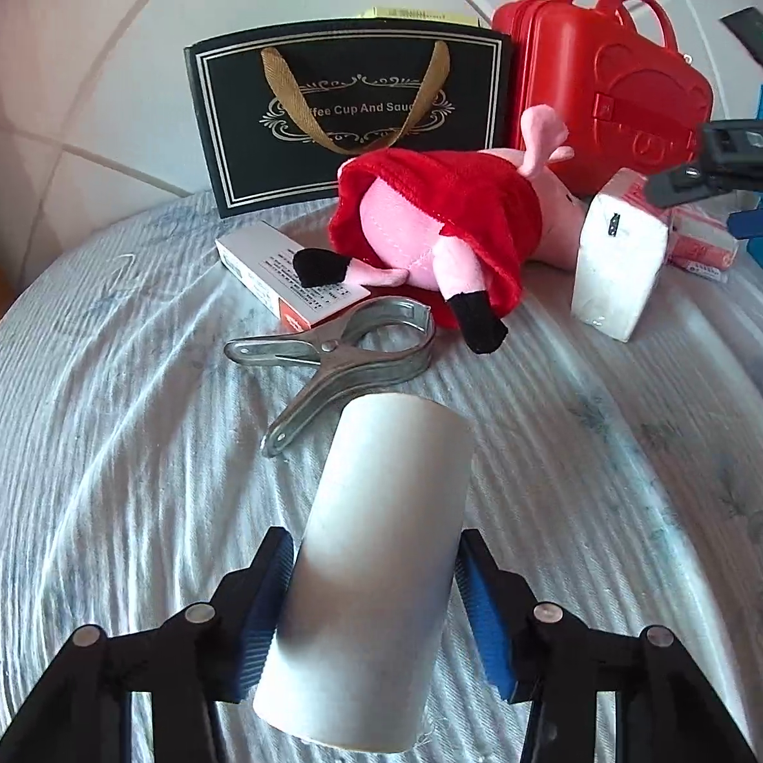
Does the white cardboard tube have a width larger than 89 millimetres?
No.

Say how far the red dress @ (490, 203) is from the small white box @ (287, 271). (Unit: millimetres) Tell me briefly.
About 120 millimetres.

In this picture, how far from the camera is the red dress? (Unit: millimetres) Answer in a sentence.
I'd say 160 millimetres.

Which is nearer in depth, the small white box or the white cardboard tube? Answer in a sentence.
That would be the white cardboard tube.

